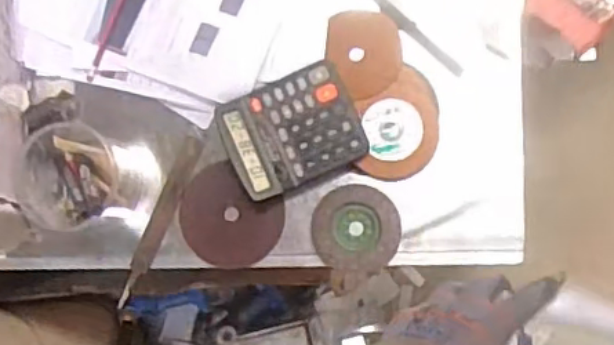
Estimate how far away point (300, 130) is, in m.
0.832
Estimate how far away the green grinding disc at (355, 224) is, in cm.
83.9
